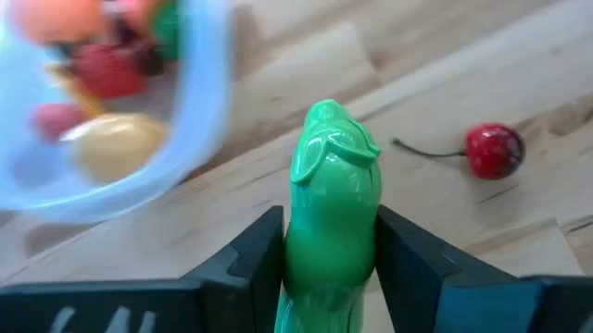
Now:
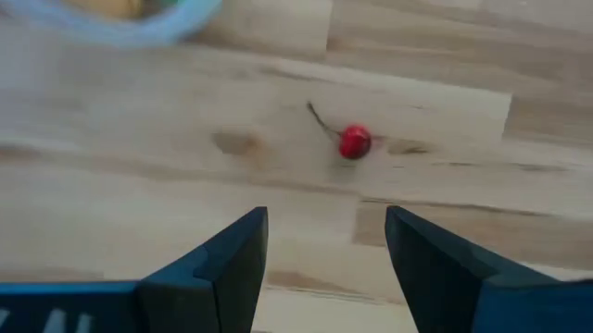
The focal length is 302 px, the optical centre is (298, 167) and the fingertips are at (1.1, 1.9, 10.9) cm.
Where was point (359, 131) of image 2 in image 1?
[488, 131]
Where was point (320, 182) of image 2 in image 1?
[476, 236]
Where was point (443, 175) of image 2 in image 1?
out of view
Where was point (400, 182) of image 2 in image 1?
out of view
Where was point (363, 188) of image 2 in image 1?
[553, 211]
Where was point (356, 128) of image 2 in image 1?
[480, 130]
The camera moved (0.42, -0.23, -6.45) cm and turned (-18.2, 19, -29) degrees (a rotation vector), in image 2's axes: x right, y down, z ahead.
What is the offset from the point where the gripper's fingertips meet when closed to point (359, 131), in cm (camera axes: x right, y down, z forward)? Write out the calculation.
Match in image 1: (488, 131)
Lens distortion: small
Corrected for the turn = (488, 131) rotated by (18.2, -19, 29) degrees = (393, 110)
Disparity in x = 393 − 359 = 34 px
Pixels from centre = 393 − 298 = 95 px
Depth = (focal length × move right − pixels from centre × move ahead) / disparity = (302 × 0.42 − 95 × (-6.45)) / 34 = (126.84 − (-612.75)) / 34 = 739.59 / 34 = 21.8 cm
Right of the camera = (x − centre x) × depth / focal length = (359 − 298) × 21.8 / 302 = 4.4 cm
Down from the camera = (y − centre y) × depth / focal length = (131 − 167) × 21.8 / 302 = -2.6 cm
From the fingertips = (right, down, depth) − fingertips = (4.4, -2.6, 21.8) − (1.1, 1.9, 10.9) = (3.3, -4.5, 10.9) cm
Between the fingers? no
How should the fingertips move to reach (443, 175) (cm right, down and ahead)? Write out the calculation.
Match in image 1: out of view, so can't triangulate
Depth ≈ 23.1 cm
Right of the camera = (x − centre x) × depth / focal length = (443 − 298) × 23.1 / 302 = 11.1 cm
Down from the camera = (y − centre y) × depth / focal length = (175 − 167) × 23.1 / 302 = 0.6 cm
From the fingertips = (right, down, depth) − fingertips = (11.1, 0.6, 23.1) − (1.1, 1.9, 10.9) = (10.0, -1.3, 12.2) cm
Between the fingers? no
